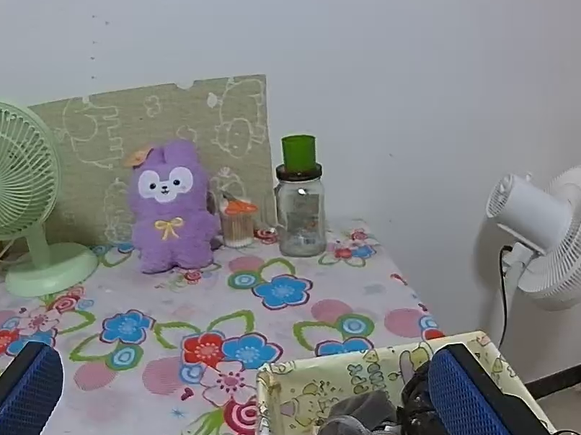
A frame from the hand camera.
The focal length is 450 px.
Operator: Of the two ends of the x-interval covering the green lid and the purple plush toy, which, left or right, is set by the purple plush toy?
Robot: left
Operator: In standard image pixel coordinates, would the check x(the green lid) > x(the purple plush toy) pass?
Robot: yes
